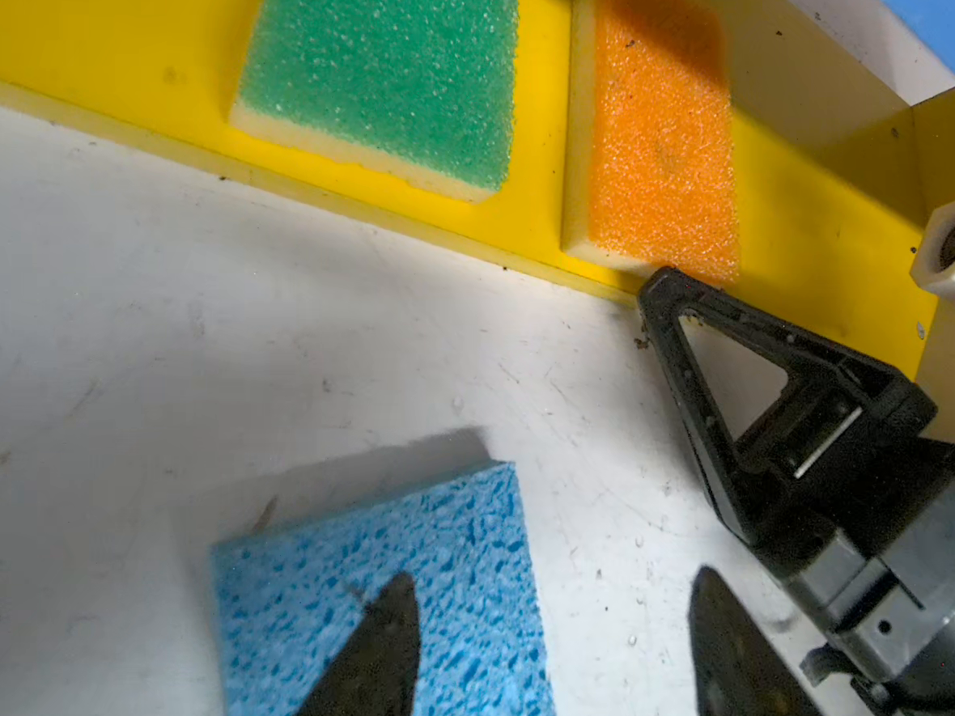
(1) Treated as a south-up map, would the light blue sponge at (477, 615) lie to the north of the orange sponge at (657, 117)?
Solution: Yes.
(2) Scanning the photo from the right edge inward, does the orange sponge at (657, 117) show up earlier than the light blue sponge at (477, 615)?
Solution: Yes.
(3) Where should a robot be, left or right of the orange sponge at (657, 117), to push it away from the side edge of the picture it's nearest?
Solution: Right.
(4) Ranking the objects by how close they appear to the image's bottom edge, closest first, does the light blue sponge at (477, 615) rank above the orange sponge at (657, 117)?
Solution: Yes.
